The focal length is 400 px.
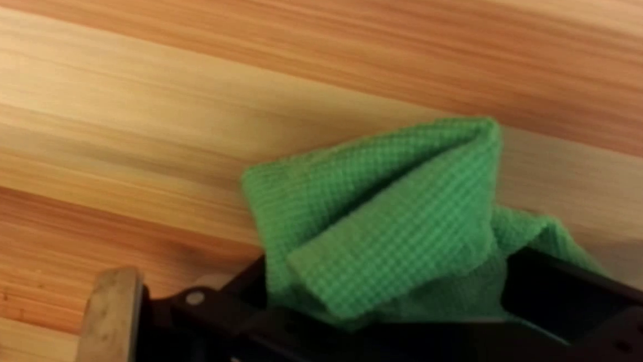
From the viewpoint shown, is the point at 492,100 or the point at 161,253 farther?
the point at 161,253

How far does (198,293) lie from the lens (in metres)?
0.103

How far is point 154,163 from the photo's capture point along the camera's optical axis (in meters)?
0.128

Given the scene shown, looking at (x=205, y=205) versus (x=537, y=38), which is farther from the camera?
(x=205, y=205)

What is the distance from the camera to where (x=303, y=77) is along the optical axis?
11.2 cm

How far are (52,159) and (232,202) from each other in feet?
0.195

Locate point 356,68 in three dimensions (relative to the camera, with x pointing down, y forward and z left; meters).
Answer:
(-0.030, 0.109, -0.009)

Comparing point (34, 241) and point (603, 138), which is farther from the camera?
point (34, 241)

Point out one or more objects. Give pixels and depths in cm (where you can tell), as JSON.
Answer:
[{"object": "countertop", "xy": [140, 84], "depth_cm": 12.0}, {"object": "crumpled green towel", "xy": [395, 222]}]

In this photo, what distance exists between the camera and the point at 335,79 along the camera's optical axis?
11.1cm

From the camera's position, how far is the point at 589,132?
106mm

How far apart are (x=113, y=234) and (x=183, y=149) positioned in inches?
1.68

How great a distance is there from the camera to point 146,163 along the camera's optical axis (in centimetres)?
12.8

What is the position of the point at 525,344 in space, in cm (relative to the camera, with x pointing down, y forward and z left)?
(3.6, 8.8, -4.5)

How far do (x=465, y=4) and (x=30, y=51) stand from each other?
122mm

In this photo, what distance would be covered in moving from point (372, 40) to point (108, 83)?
0.078 m

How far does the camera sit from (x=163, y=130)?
12.4cm

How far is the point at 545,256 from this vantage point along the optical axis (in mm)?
113
